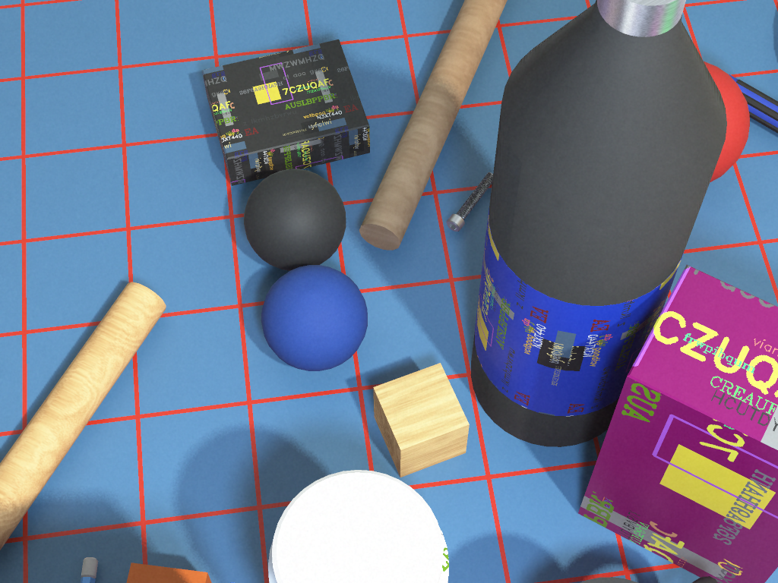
> In this picture, how far from the camera is the spot at pixel <700, 522> in centimetres?
61.2 centimeters.
> In this picture, how far from the camera is the ball at pixel <314, 318> in centimetres?
67.6 centimeters.
> In this picture, how far from the camera is the spot at pixel <659, 553> in centimetres?
66.5 centimeters.
> In this picture, how far from the camera is the spot at pixel <304, 307> in centimetres?
67.7 centimeters.
> In this picture, how far from the camera is the cube at pixel <420, 420> in centimetres?
66.5 centimeters.
> In this picture, how far from the camera is the bottle at pixel <589, 214> in centimetres?
50.3 centimeters.
> What's the depth to the box at pixel <286, 111> in centimetres?
77.2 centimeters.
> The spot at pixel <680, 559> farther than the spot at pixel <757, 413> by in centimetres?
12.9 centimeters.
